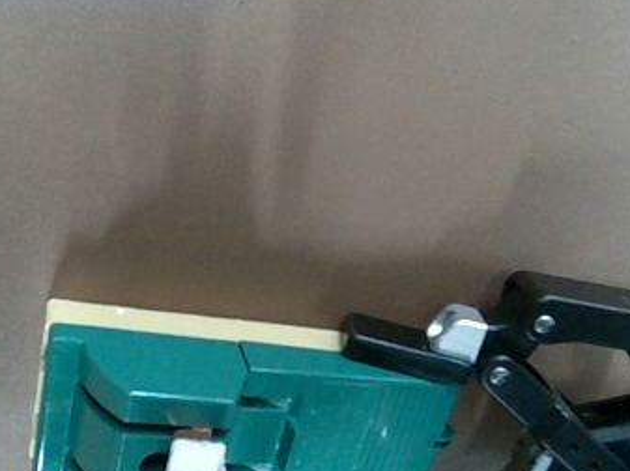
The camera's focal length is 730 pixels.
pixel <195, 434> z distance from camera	0.17 m.
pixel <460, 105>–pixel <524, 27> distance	0.03 m.
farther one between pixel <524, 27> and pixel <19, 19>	Pixel <524, 27>.
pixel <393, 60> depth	0.21 m.
